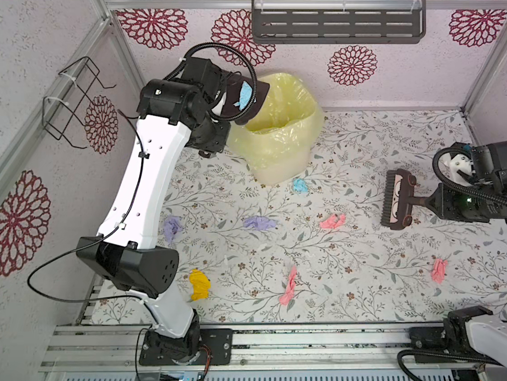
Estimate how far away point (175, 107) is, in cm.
47.3
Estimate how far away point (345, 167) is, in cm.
108.2
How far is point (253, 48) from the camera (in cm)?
108.2
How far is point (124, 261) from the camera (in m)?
0.42
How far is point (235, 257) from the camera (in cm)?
89.7
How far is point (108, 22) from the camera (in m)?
0.94
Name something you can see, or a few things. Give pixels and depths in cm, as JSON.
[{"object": "bin with yellow-green bag", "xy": [279, 141], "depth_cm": 81.2}, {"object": "yellow paper scrap", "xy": [201, 285], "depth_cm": 83.4}, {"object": "pink paper scrap long", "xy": [285, 299], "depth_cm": 81.4}, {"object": "pink paper scrap", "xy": [335, 221], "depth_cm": 94.6}, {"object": "pink paper scrap", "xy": [439, 266], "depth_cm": 86.4}]
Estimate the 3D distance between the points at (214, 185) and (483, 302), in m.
0.79
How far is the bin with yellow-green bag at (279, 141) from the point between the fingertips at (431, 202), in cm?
36.9
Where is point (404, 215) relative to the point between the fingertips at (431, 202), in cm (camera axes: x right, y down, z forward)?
-3.2, 4.5, 8.3
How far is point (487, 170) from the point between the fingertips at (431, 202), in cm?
19.9
